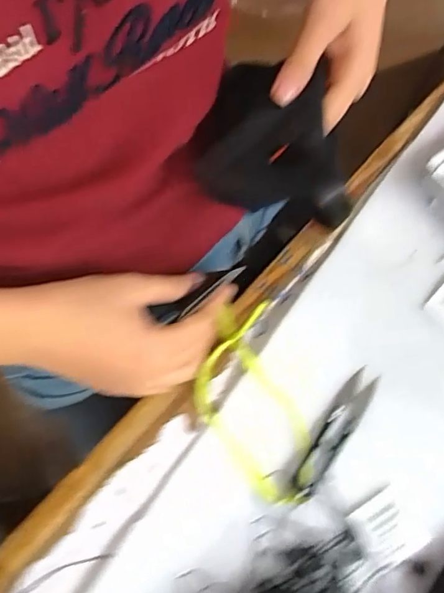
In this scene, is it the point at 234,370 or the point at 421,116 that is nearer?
the point at 234,370

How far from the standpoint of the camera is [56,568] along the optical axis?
1.013 feet

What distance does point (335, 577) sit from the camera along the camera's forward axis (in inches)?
12.52

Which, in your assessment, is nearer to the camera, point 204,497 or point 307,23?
point 307,23

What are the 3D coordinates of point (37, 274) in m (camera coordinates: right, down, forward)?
(-0.122, -0.015, 0.315)

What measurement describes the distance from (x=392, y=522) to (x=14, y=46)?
350 millimetres

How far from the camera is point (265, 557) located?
0.317m

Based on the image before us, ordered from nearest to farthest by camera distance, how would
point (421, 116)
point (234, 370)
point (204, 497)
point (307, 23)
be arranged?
point (307, 23) < point (204, 497) < point (234, 370) < point (421, 116)

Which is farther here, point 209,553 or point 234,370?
point 234,370

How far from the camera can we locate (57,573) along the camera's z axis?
309 mm

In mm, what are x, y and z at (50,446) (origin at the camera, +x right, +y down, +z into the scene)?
(-254, 222, 701)

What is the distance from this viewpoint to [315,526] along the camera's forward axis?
1.068 ft

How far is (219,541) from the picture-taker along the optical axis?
313mm

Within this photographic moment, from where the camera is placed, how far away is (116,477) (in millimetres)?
331

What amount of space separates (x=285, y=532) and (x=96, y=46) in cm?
31.1

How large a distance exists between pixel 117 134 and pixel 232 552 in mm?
272

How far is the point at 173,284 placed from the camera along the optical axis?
31.3 cm

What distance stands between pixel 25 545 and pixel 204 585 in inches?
4.80

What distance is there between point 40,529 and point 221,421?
0.466 ft

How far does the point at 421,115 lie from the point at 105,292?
13.86 inches

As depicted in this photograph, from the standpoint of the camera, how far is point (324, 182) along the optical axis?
9.68 inches

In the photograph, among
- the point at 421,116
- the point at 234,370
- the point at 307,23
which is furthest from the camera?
the point at 421,116

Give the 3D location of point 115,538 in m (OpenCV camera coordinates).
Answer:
(-0.071, 0.161, 0.317)
